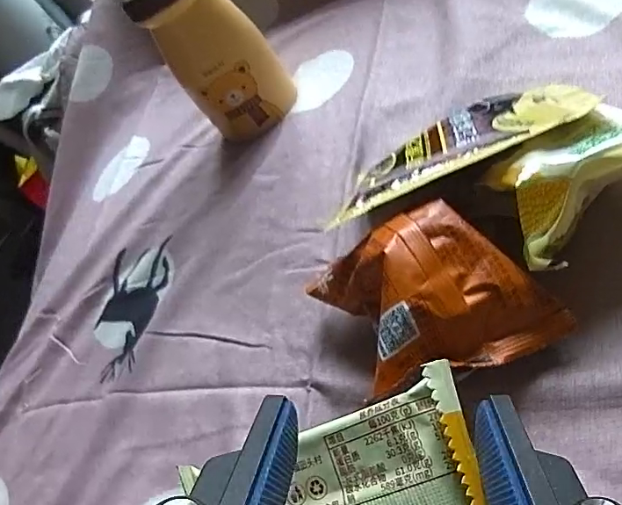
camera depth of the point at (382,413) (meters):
0.122
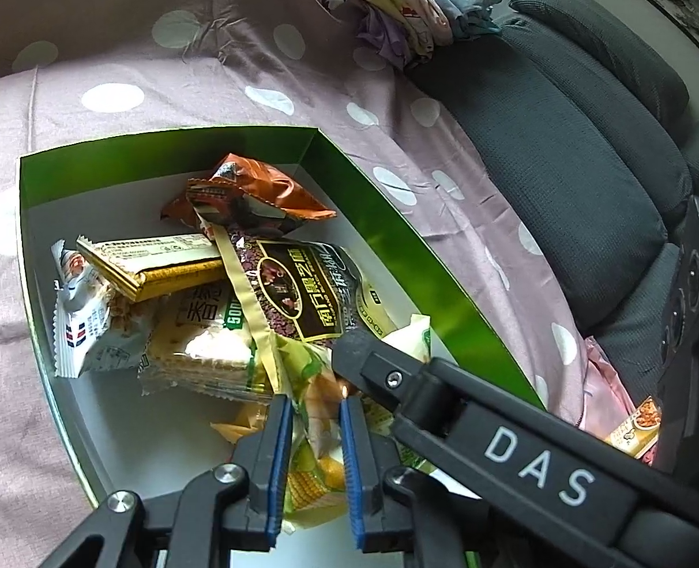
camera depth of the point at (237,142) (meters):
0.205
